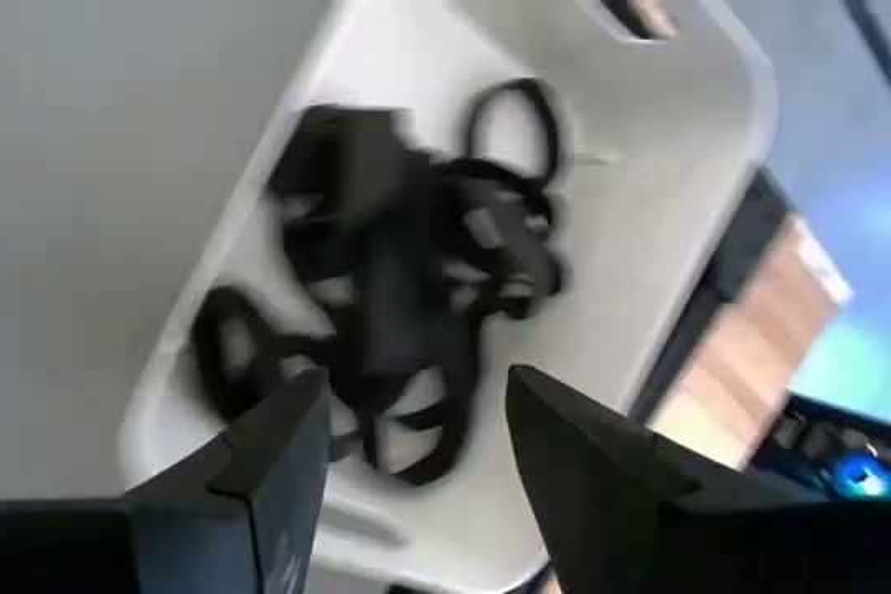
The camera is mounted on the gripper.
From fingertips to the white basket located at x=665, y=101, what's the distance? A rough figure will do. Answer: 16 centimetres.
